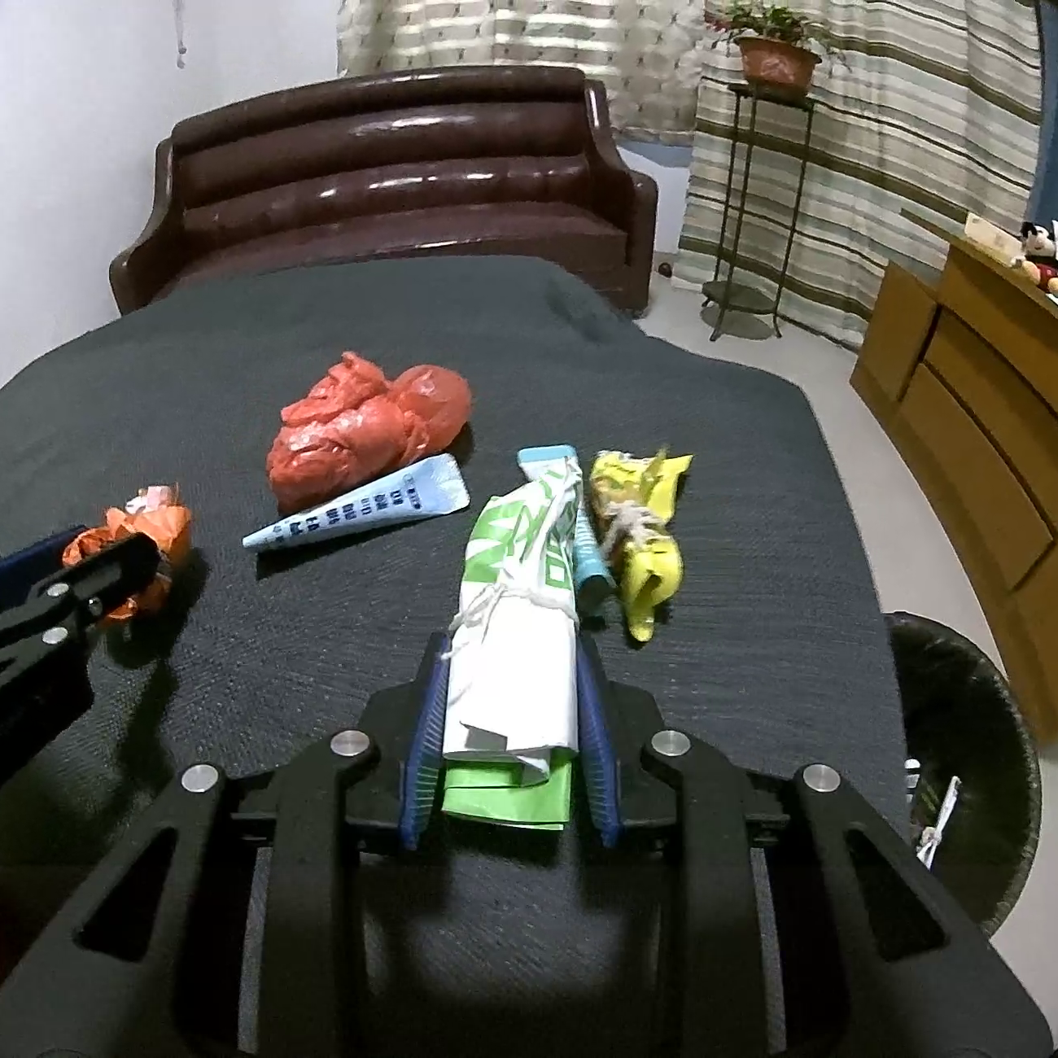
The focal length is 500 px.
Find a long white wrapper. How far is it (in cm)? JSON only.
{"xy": [510, 706], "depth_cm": 9.3}
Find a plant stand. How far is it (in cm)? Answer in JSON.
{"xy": [736, 299], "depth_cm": 149.9}
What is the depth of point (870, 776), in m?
0.107
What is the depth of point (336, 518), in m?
0.168
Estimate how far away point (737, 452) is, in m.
0.211
